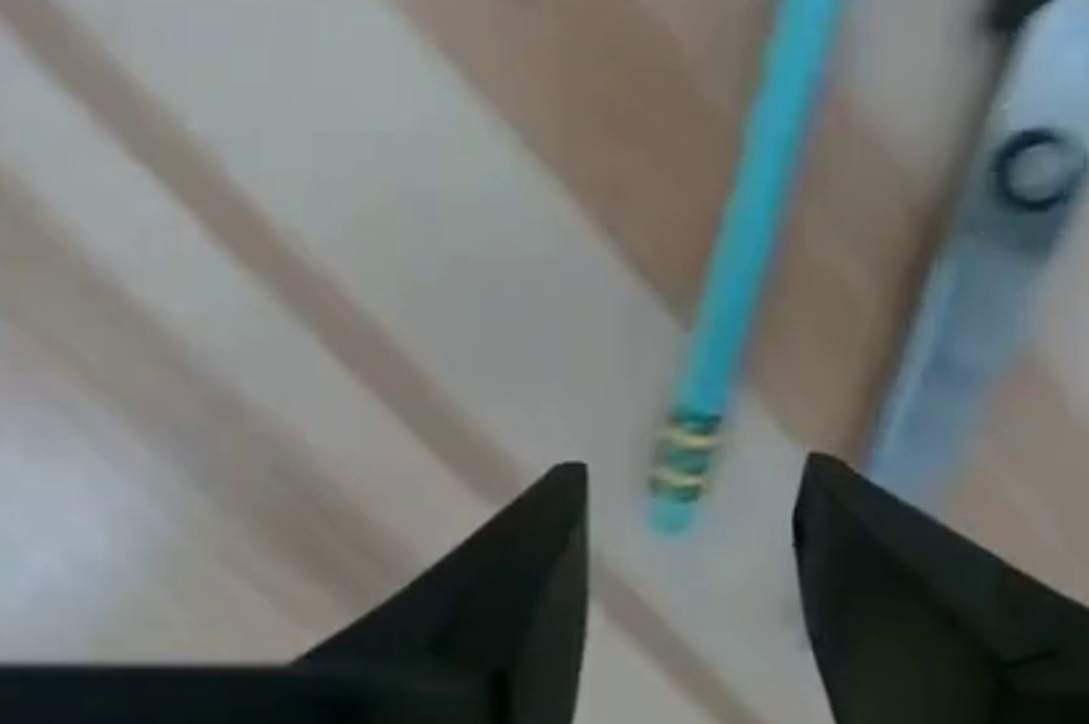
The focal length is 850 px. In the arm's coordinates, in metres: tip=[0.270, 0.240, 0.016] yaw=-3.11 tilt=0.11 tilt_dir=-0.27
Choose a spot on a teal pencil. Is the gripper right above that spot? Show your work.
Teal pencil: pixel (756, 167)
Going straight down, the gripper lands at: (695, 436)
Offset right in the image ~ 0.006 m
Offset up in the image ~ 0.040 m
Image right, in the arm's axes = (cos(yaw), sin(yaw)) = (cos(-3.11), sin(-3.11)) = (-1.000, -0.032)
Image up, in the arm's axes = (-sin(yaw), cos(yaw)) = (0.032, -1.000)
Move = offset right * image right + offset up * image up = 0.006 * (-1.000, -0.032) + 0.040 * (0.032, -1.000) = (-0.005, -0.040) m
Goal = tip + move = (0.270, 0.240) + (-0.005, -0.040) = (0.265, 0.200) m
Length of the move = sqrt((-0.005)**2 + (-0.040)**2) = 0.040 m
Lined up (within 0.02 m)? 0.040 >= 0.02, so no
